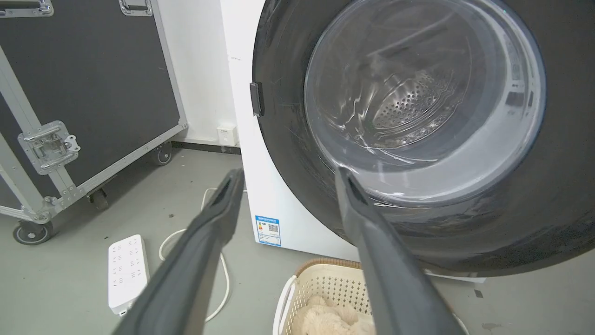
Work out which of pixel (163, 76) and pixel (112, 228) is closer to the camera.
Pixel (112, 228)

Work out which of pixel (351, 24) and pixel (453, 288) is closer to the camera.
Pixel (351, 24)

Work out which of pixel (498, 296) and pixel (518, 60) is closer to the camera.
Pixel (518, 60)

i need the depth for pixel (259, 306)
About 55.1 cm

how far apart pixel (453, 288) and pixel (163, 76)
About 133.0 cm

